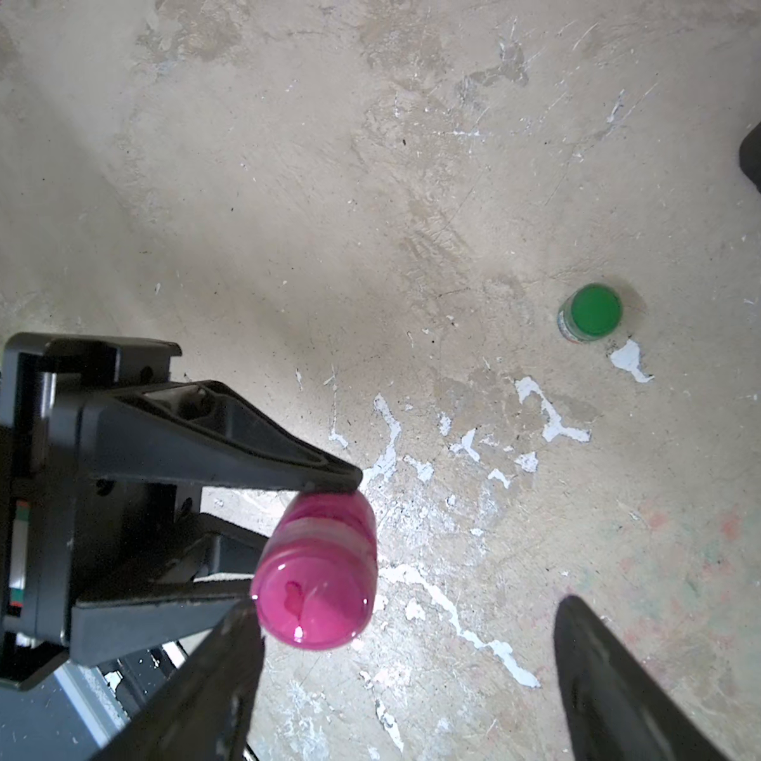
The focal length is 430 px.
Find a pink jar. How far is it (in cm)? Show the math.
Pixel: (316, 572)
Edges: (255, 573), (377, 569)
Span in pixels = sqrt((377 - 255)**2 + (573 - 569)**2) = 122 px
Actual span ~ 3.2 cm
Depth = focal length * actual span / span in pixels = 430 * 3.2 / 122 = 11.3 cm
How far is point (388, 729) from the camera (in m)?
0.304
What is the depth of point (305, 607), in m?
0.112
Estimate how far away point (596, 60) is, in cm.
31.9
